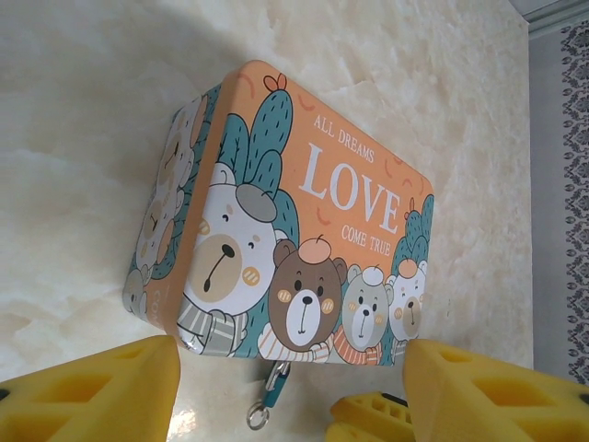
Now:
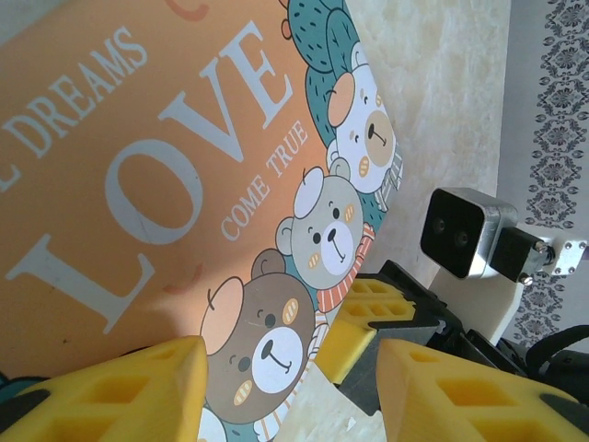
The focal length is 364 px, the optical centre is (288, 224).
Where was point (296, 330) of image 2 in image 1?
moved
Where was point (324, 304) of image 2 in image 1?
moved
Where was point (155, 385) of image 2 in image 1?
on the gripper
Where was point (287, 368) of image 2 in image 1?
moved
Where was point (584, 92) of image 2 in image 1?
out of view
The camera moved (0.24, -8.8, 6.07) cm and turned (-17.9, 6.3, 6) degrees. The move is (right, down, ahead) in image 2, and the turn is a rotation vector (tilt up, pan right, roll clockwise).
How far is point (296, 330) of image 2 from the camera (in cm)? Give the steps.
Same point in image 1: it moved, so can't triangulate
Estimated depth ≈ 12.8 cm
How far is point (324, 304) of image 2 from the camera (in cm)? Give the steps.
Same point in image 1: it moved, so can't triangulate
Estimated depth ≈ 13.9 cm
